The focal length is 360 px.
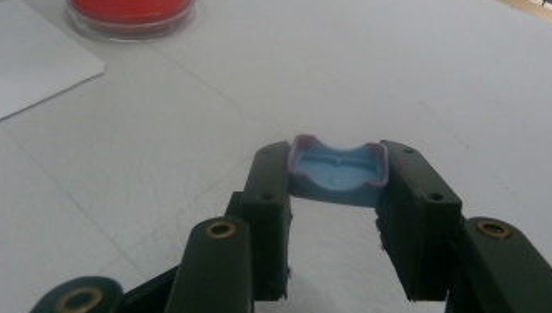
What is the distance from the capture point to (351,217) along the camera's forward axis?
162mm

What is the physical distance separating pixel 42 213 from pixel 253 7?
20.2 cm

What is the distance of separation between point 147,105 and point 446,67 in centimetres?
20.2

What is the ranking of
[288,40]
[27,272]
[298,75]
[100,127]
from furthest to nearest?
[288,40]
[298,75]
[100,127]
[27,272]

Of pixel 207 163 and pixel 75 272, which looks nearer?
pixel 75 272

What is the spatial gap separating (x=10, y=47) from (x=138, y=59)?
0.071 meters

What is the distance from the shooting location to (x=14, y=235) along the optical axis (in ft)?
0.475

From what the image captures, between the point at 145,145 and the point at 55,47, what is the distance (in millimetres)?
99

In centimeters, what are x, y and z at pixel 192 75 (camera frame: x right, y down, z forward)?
(-4.9, -4.8, 21.7)

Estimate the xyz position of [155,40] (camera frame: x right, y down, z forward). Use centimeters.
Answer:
(-7.7, -7.5, 23.7)

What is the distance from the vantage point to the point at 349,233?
15.6 centimetres

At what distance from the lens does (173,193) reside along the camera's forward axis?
0.533ft

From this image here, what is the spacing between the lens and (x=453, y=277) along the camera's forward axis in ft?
0.214

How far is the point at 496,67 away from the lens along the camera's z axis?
0.847ft

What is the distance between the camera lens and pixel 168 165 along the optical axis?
0.173 metres

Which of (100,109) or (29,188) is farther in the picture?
(100,109)

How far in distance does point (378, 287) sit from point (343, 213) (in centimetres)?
3.5

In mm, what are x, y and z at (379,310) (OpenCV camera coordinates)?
(40, 59, 136)

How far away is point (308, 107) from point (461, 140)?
0.091 metres

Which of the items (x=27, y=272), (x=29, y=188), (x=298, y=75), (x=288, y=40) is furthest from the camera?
(x=288, y=40)

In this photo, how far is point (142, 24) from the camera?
0.227m

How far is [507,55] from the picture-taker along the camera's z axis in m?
0.271

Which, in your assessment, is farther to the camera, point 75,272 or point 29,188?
point 29,188
